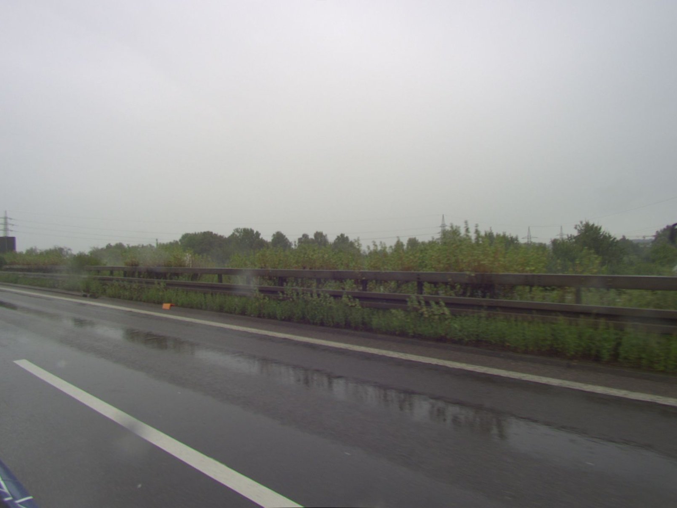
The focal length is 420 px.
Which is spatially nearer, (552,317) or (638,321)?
(638,321)

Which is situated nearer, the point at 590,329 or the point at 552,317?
the point at 590,329

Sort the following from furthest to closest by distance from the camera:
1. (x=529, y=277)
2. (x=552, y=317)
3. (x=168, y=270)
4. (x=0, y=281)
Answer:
(x=0, y=281), (x=168, y=270), (x=529, y=277), (x=552, y=317)

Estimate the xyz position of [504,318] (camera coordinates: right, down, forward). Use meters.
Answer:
(2.57, 0.97, 6.66)

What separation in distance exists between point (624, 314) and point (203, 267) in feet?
38.5

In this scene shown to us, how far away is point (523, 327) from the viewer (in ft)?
21.2

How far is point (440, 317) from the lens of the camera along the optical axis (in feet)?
24.6

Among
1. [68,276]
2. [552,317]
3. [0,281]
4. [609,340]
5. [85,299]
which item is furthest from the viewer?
[0,281]

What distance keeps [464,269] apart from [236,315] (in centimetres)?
586

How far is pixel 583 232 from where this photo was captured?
4086cm

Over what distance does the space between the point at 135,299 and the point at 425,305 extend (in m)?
10.9

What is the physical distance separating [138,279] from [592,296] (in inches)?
587

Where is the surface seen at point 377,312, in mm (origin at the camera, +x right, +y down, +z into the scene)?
(760, 1121, 8384)

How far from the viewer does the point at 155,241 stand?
14568mm

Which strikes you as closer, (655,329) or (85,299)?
(655,329)

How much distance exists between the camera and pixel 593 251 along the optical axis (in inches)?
307

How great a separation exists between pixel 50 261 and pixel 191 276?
14.2 metres

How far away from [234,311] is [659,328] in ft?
28.5

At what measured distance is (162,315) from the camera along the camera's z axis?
1114cm

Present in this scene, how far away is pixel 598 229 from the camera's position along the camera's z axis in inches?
1590

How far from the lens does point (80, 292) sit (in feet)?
58.5

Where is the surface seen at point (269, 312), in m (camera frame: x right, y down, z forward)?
(-1.63, 1.34, 9.90)

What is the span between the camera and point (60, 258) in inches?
889
